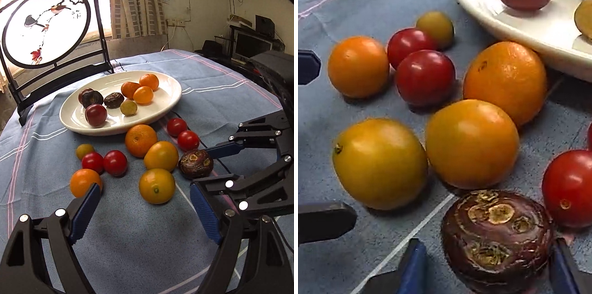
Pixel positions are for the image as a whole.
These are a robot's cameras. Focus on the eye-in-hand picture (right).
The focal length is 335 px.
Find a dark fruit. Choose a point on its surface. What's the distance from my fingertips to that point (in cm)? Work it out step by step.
Where the fingertips would meet: at (491, 254), depth: about 12.9 cm
Dark fruit: at (498, 242), depth: about 10.9 cm
Forward = object depth - fingertip depth = 10.9 - 12.9 = -2.0 cm
Right of the fingertips: about 0.2 cm
Down from the fingertips: about -1.0 cm
Straight-line distance = sqrt(forward^2 + right^2 + down^2) = sqrt((-2.0)^2 + 0.2^2 + (-1.0)^2) = 2.2 cm
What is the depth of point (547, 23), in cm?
21.1
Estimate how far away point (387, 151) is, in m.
0.121
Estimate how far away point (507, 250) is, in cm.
10.8
